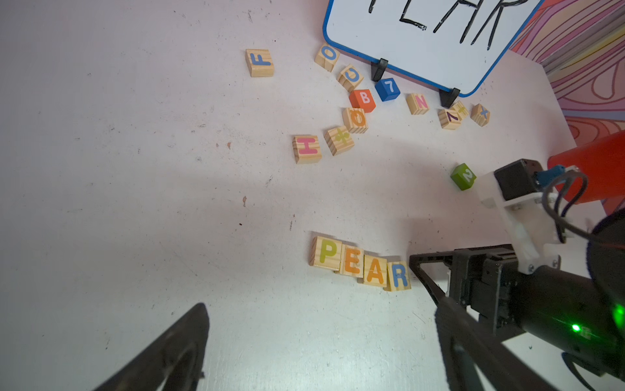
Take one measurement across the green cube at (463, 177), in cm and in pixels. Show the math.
Physical size ≈ 3.7 cm
Opposite edges: (455, 167), (471, 186)
Size in pixels = sqrt((471 - 455)^2 + (186 - 167)^2) = 25 px
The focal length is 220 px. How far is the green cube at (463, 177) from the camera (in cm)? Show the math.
Depth = focal length * physical size / size in pixels = 220 * 3.7 / 25 = 32.6 cm
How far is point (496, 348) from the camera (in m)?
0.065
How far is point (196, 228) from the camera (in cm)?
21.1
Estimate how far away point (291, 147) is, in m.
0.271
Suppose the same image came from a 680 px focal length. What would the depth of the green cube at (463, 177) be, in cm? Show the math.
Depth = focal length * physical size / size in pixels = 680 * 3.7 / 25 = 100.6 cm
